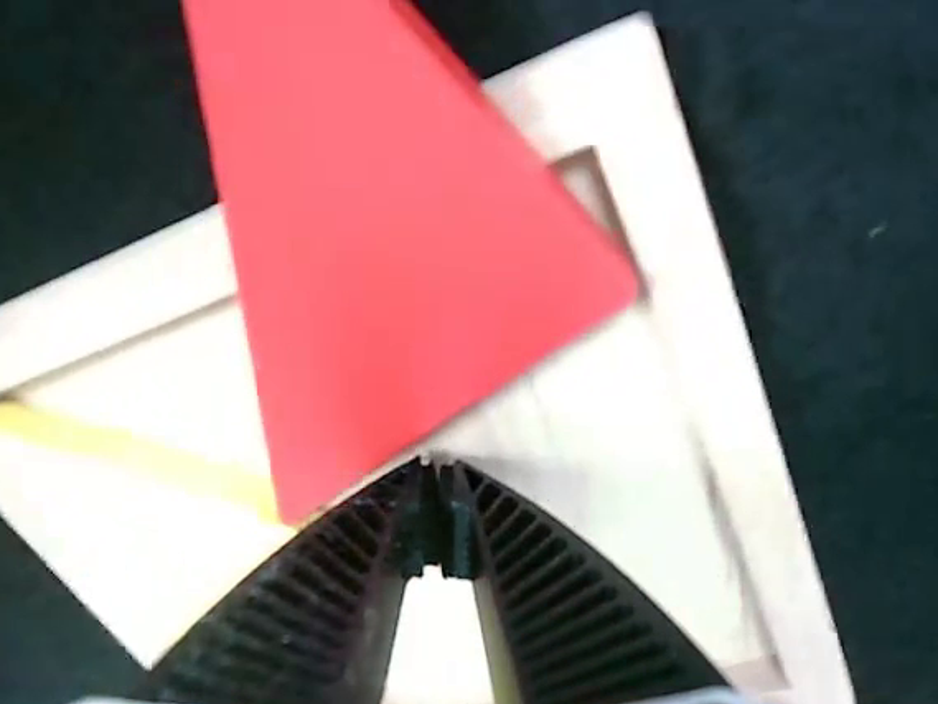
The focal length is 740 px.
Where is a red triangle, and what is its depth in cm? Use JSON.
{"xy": [416, 259], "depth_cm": 10.4}
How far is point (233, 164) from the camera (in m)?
0.099
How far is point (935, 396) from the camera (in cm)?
10.9
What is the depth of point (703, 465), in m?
0.125
